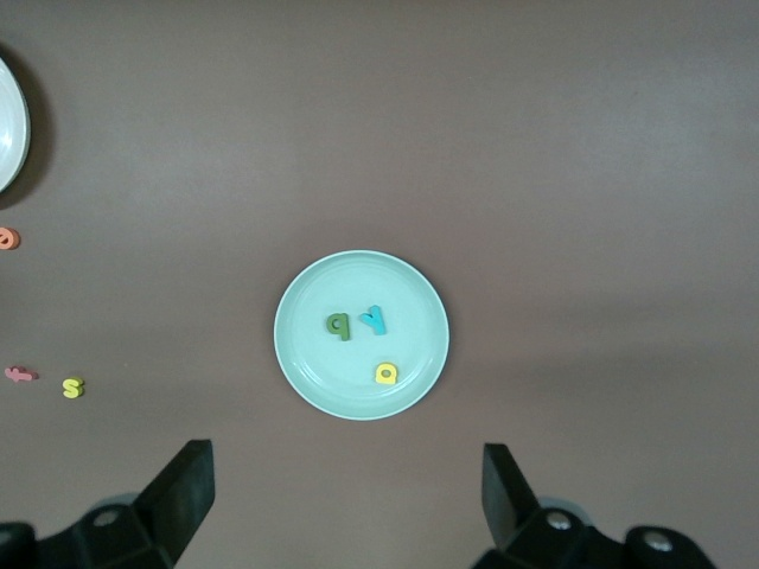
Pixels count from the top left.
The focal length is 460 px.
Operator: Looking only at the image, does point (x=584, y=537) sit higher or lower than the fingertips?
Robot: Point (x=584, y=537) is lower in the image.
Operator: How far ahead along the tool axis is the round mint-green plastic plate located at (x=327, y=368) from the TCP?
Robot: Approximately 0.379 meters.
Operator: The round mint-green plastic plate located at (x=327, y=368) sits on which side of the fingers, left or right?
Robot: From what I can see, left.
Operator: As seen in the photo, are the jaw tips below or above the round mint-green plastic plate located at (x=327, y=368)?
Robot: In the photo, the jaw tips are below the round mint-green plastic plate located at (x=327, y=368).
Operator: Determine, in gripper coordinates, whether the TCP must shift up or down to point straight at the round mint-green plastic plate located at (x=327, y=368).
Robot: Go down.
